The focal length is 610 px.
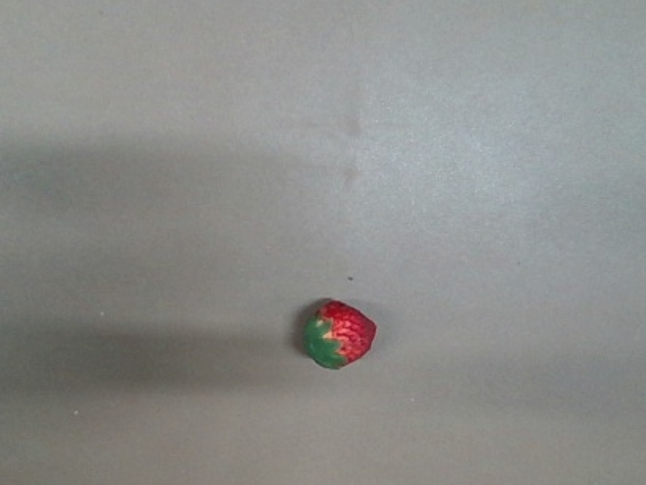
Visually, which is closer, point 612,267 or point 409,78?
point 409,78

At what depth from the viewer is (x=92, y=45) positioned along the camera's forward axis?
28.3cm

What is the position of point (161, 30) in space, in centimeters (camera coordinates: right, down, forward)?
(-7.4, -9.6, 28.6)

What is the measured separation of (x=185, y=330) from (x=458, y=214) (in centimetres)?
14.9

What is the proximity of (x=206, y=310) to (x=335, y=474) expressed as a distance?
11.4 cm

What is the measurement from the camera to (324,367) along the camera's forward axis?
296 mm

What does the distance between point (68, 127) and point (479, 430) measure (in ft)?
0.852

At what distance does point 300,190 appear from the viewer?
0.301 m

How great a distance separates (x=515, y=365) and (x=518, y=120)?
126mm

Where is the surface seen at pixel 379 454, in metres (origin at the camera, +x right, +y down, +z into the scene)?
(0.031, 0.115, 0.323)

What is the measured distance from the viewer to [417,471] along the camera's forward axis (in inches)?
12.86

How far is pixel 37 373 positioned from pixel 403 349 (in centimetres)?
18.8

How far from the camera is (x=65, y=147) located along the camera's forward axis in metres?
0.288

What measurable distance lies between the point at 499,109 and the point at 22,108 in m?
0.225

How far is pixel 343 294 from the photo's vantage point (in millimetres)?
310

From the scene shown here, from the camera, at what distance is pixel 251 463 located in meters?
0.318

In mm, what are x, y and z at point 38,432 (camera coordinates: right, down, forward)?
(-147, 98, 304)

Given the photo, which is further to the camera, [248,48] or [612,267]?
[612,267]

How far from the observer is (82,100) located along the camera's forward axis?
286mm

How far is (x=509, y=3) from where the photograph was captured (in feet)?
0.981
